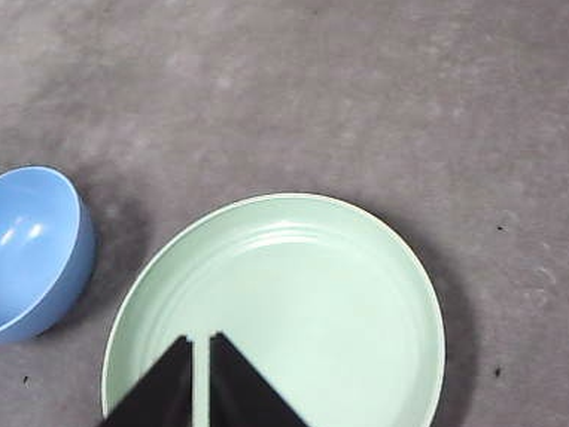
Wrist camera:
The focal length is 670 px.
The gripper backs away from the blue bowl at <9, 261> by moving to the right.
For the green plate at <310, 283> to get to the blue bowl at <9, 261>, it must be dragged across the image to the left.
